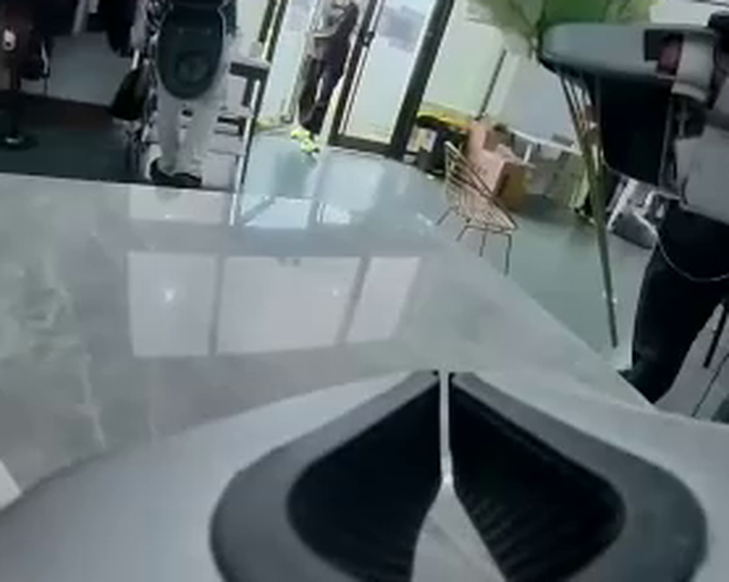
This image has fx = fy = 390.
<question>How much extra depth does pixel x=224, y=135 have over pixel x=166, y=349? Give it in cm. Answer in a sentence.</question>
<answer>The depth offset of pixel x=224, y=135 relative to pixel x=166, y=349 is 259.8 centimeters.</answer>
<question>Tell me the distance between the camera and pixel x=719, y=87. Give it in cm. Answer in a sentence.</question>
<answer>Relative to the camera, pixel x=719, y=87 sits at a depth of 14.3 centimeters.</answer>
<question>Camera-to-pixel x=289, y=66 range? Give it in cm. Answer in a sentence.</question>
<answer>The distance between the camera and pixel x=289, y=66 comes out to 306.9 centimeters.</answer>
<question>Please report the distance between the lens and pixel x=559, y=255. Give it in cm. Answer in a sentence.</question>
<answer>In this image, the depth of pixel x=559, y=255 is roughly 292.9 centimeters.</answer>
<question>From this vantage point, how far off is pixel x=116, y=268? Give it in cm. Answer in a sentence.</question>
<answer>The depth of pixel x=116, y=268 is 43.0 centimeters.</answer>
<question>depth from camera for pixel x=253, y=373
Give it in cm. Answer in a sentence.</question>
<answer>Pixel x=253, y=373 is at a depth of 37.8 centimeters.</answer>
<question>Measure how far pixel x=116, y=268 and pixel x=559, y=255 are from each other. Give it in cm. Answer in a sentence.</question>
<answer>Measured point to point, pixel x=116, y=268 and pixel x=559, y=255 are 310.4 centimeters apart.</answer>
